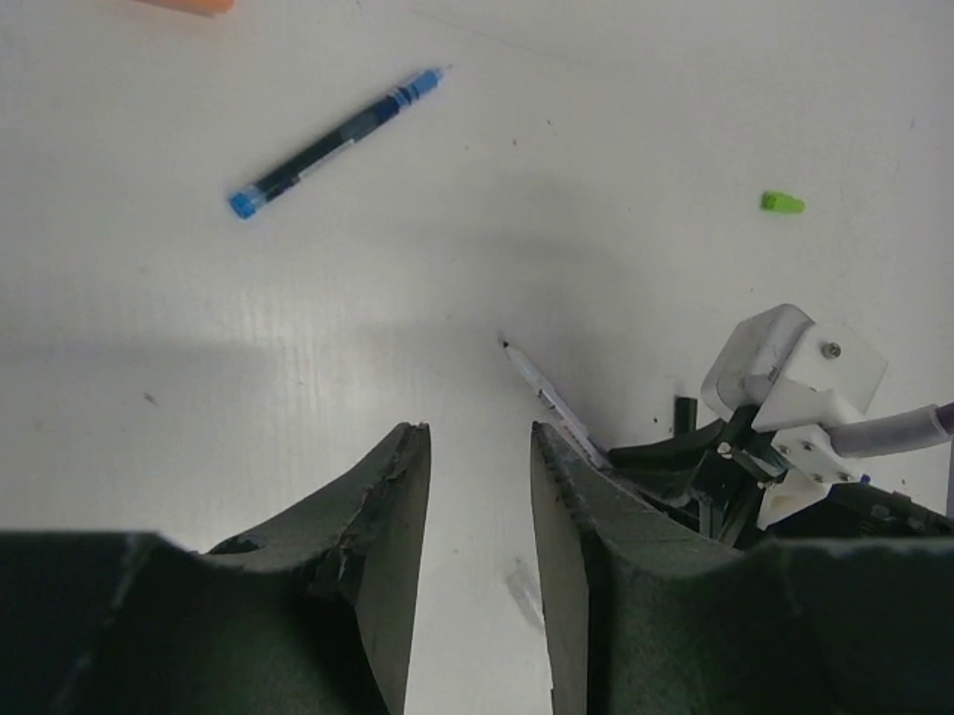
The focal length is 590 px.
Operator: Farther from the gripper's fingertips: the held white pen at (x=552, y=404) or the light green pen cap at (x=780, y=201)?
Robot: light green pen cap
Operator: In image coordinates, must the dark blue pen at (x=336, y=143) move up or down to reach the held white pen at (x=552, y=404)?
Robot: down
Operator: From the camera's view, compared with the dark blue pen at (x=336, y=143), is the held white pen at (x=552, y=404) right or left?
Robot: right
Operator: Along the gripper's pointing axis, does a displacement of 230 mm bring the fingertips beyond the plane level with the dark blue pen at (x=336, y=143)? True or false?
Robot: True
